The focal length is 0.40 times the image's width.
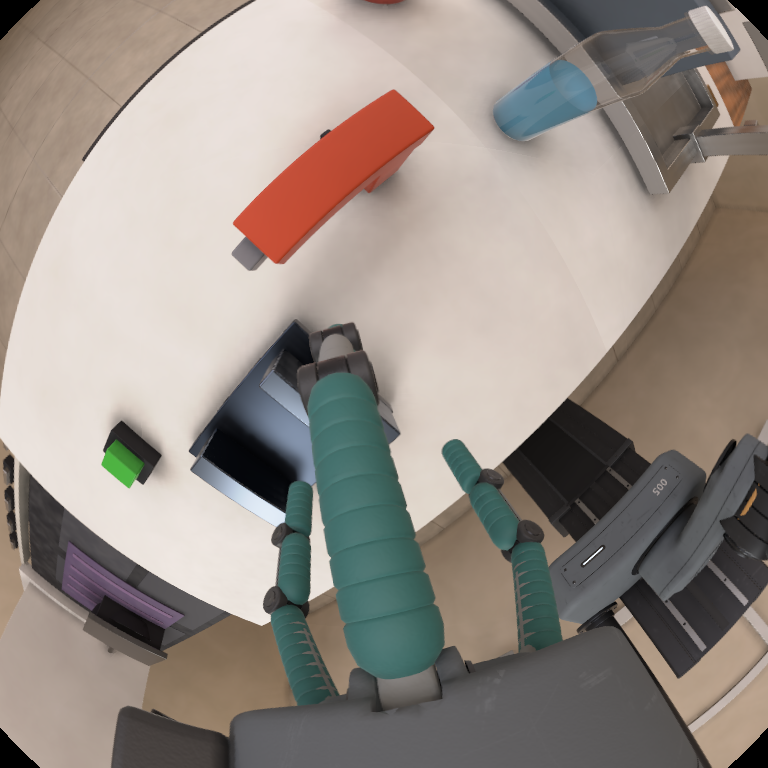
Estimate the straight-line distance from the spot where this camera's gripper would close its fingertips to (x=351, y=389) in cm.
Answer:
11.2

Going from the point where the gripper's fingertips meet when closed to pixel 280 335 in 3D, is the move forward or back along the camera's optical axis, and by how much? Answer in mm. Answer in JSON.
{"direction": "forward", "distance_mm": 112}

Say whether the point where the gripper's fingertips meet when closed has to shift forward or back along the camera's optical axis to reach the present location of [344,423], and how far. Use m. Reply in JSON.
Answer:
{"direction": "back", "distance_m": 0.115}

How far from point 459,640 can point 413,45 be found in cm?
189.9

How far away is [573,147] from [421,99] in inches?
8.15

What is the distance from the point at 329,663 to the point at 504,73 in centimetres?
257.1

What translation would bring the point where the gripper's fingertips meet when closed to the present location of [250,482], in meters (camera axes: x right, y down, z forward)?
(-0.124, 0.067, 0.107)

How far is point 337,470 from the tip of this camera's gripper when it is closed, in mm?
122

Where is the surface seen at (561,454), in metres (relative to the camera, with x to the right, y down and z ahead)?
(0.431, 0.171, 0.656)

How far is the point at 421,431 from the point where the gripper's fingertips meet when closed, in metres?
0.204

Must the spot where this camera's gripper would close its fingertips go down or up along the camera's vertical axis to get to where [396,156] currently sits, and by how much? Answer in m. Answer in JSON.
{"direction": "up", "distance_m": 0.186}

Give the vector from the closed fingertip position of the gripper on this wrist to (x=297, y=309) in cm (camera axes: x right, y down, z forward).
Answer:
(-7.6, -10.5, 11.9)

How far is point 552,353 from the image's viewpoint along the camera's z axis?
362mm

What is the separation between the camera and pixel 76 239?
0.204 meters

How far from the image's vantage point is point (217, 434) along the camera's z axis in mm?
291

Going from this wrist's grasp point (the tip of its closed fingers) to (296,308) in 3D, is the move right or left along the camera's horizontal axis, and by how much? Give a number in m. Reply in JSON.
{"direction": "left", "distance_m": 0.077}

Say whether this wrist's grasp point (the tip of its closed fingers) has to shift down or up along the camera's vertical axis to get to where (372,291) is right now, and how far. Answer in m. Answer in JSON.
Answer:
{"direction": "up", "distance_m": 0.123}

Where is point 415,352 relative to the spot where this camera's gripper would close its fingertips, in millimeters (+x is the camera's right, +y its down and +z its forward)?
(43, -65, 157)

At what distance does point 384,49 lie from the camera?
0.195m

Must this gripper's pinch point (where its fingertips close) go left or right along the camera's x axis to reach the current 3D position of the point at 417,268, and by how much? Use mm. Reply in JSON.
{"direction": "right", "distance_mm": 43}
